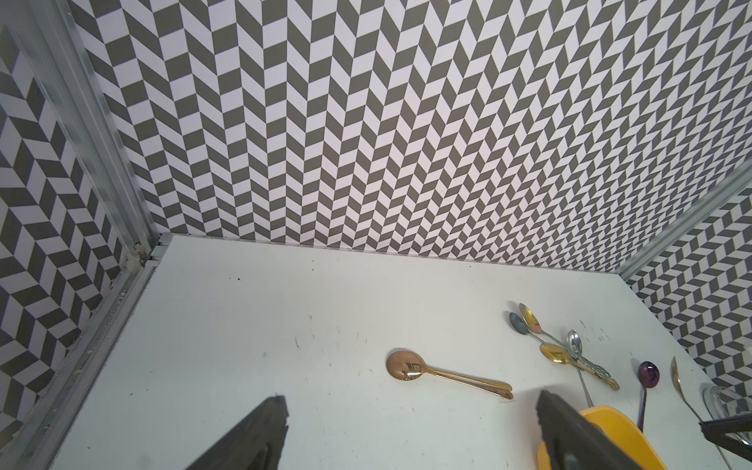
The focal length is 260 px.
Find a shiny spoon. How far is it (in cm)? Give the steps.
Location: (405, 364)
Edge pixels: (386, 361), (508, 383)
Size in pixels = sqrt((508 - 386)^2 + (383 - 361)^2) = 124 px
Real size ≈ 20.6 cm
Distance from the camera = focal length * real size / size in pixels = 260 * 20.6 / 124 = 43.2 cm
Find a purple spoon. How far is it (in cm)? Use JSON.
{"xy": [648, 374], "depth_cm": 52.6}
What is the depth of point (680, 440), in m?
0.471
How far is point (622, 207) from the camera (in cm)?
61.5
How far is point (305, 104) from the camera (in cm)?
35.1
